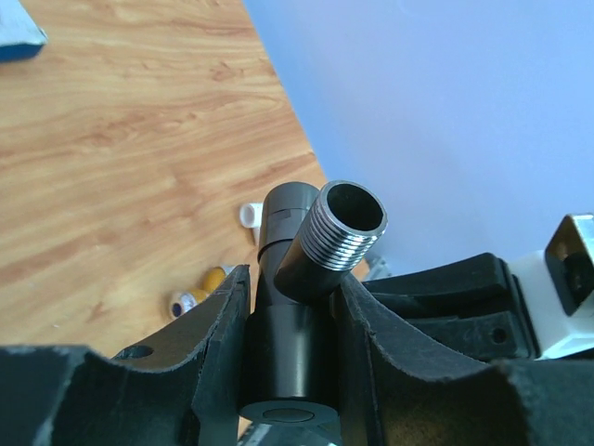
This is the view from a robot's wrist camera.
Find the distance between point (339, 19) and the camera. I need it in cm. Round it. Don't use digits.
seventy-three centimetres
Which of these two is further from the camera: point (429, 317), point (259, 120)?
point (259, 120)
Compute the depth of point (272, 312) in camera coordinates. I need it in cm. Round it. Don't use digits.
twelve centimetres
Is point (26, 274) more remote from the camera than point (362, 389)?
yes
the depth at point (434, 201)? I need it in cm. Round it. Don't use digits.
seventy-five centimetres
